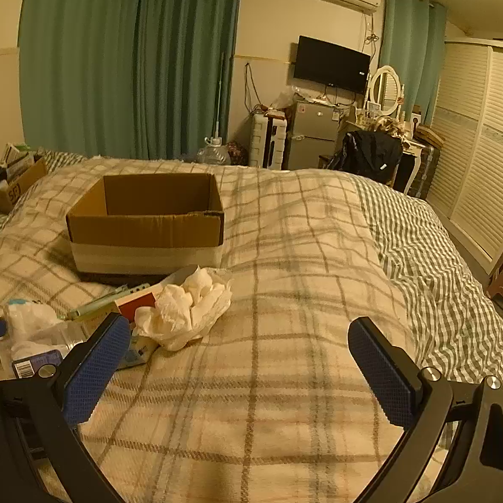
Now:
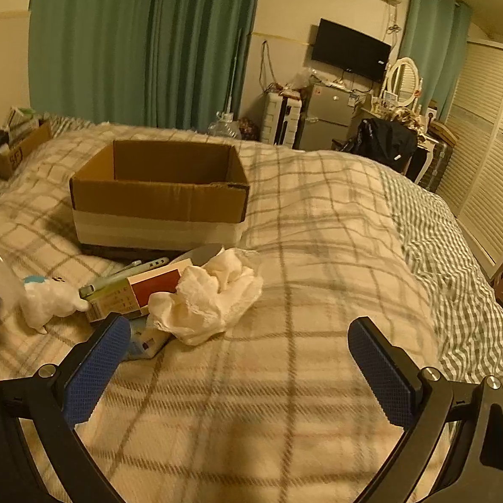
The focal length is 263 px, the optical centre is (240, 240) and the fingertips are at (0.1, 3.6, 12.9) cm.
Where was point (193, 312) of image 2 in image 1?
[166, 321]
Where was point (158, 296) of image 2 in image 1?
[141, 310]
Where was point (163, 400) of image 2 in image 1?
[150, 395]
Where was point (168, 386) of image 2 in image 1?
[154, 384]
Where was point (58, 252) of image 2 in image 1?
[59, 279]
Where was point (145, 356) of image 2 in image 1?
[140, 362]
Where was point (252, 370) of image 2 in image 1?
[222, 368]
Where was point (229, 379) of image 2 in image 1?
[202, 376]
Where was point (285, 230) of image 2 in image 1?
[263, 249]
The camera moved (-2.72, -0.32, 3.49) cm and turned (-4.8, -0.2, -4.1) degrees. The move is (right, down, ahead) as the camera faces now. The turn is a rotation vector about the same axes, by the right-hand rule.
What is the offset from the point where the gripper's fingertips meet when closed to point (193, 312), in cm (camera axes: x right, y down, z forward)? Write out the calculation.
Match in image 1: (166, 321)
Lens distortion: too large to triangulate
Estimated depth ≈ 15.1 cm
Right of the camera ≈ -2.8 cm
Down from the camera ≈ 4.3 cm
From the fingertips = (right, down, depth) − fingertips = (-2.8, 4.3, 15.1) − (0.1, 3.6, 12.9) = (-2.9, 0.7, 2.2) cm
Would closing now pinch that exact spot? no
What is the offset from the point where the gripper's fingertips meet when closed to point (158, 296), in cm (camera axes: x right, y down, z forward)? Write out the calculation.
Match in image 1: (141, 310)
Lens distortion: too large to triangulate
Estimated depth ≈ 16.5 cm
Right of the camera ≈ -5.4 cm
Down from the camera ≈ 3.7 cm
From the fingertips = (right, down, depth) − fingertips = (-5.4, 3.7, 16.5) − (0.1, 3.6, 12.9) = (-5.5, 0.1, 3.6) cm
Would closing now pinch that exact spot? no
